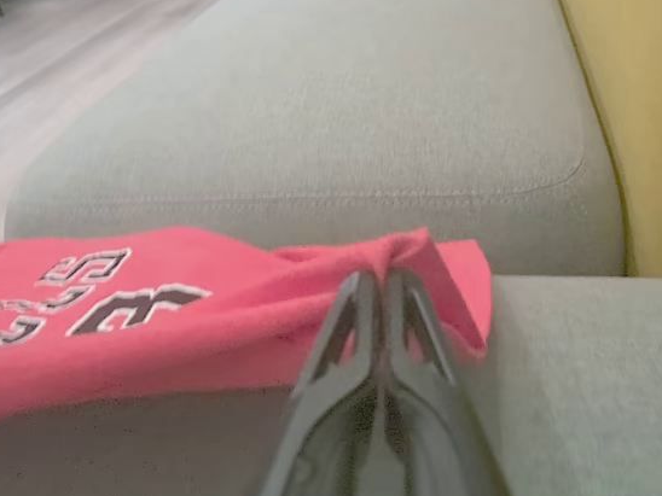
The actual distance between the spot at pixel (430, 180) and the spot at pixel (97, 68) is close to 178.5 cm.
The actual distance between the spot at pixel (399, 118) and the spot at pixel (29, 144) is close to 131.1 cm.
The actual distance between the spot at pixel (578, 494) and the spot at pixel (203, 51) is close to 64.2 cm.
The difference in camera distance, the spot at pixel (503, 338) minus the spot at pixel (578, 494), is 7.4 cm.
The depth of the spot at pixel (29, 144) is 152.8 cm.
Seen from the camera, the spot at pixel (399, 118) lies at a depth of 50.4 cm.
